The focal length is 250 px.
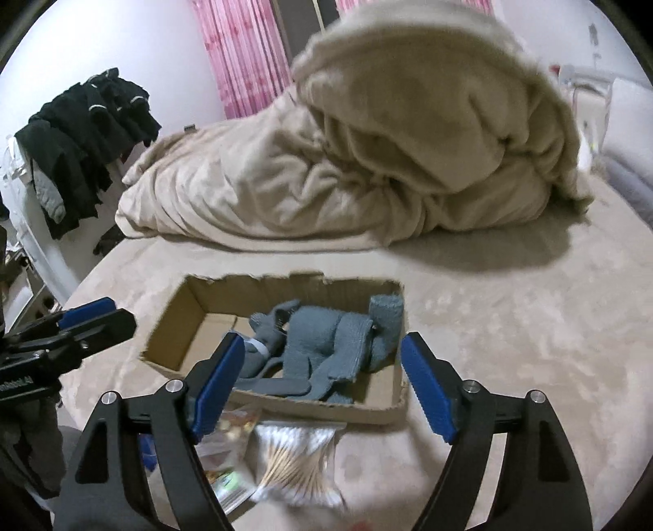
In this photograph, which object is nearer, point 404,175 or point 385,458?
point 385,458

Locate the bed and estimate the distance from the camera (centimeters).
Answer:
[509,347], 20.4 centimeters

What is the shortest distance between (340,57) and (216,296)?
1.048 ft

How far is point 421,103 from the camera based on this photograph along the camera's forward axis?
0.648 feet

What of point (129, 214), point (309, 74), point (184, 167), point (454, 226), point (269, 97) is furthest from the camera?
point (269, 97)

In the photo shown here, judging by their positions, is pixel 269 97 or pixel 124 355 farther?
pixel 269 97

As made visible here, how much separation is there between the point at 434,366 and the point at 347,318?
14.9cm

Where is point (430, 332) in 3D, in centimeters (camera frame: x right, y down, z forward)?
(11.6, 7.0, 24.7)

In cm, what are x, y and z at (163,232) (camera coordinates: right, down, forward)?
(-42.3, -9.5, 56.7)

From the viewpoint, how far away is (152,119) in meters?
1.28

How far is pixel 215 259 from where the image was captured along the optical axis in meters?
0.44

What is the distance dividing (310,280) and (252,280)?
67 millimetres

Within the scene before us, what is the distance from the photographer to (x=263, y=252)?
42.6 centimetres

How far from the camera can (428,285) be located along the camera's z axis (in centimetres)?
29.9

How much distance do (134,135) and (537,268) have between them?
2.07 metres

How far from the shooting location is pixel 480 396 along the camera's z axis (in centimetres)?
6.1

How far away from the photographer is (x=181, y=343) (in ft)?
0.88

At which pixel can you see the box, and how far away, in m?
(282, 408), 0.181 m

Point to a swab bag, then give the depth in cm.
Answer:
(294, 461), 15.2 cm

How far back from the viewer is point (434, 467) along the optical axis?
0.14 m
